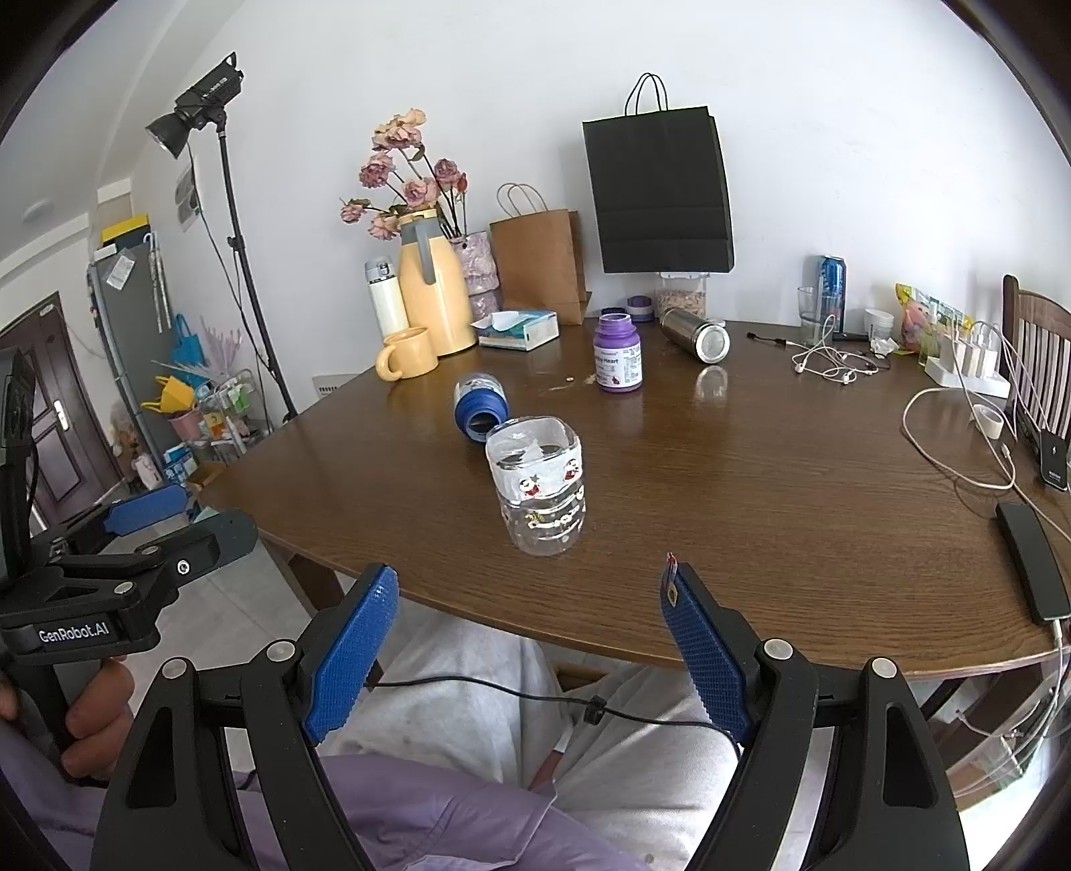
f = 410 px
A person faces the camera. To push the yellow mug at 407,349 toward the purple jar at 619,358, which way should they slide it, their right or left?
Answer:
left
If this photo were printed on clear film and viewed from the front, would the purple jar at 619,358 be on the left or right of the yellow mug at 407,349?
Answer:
right
